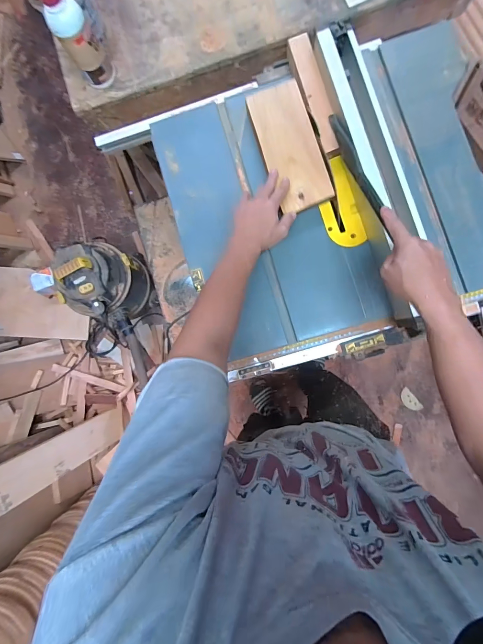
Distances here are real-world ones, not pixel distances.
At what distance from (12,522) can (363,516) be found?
4.170 ft

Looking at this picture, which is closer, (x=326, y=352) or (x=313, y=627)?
(x=313, y=627)

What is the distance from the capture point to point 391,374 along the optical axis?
1468 millimetres

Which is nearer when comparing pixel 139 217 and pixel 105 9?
pixel 105 9

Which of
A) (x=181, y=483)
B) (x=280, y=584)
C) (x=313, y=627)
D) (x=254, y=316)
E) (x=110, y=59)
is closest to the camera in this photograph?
(x=313, y=627)

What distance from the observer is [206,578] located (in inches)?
7.11

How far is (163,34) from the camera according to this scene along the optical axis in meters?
0.716

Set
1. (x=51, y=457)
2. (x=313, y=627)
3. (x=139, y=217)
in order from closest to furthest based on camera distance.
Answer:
(x=313, y=627) < (x=139, y=217) < (x=51, y=457)

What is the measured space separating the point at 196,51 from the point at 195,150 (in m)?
0.261

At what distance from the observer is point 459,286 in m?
0.597

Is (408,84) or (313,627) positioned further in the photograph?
(408,84)

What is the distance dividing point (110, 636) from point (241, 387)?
136.5 centimetres

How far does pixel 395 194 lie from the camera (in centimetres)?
56.4

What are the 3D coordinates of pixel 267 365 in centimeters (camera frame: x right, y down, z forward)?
(5.5, 9.0, 62.6)

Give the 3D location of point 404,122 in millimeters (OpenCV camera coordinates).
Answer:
(346, -421, 629)

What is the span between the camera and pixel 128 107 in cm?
74.0

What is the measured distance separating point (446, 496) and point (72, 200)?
93.83 inches

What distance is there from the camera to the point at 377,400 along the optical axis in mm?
1485

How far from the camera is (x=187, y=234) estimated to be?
2.137 ft

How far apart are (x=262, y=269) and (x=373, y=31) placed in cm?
66.9

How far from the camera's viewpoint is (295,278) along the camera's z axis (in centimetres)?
63.0

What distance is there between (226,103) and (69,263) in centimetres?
79.1

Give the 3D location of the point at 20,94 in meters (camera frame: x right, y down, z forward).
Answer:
(-1.338, -1.386, 1.837)
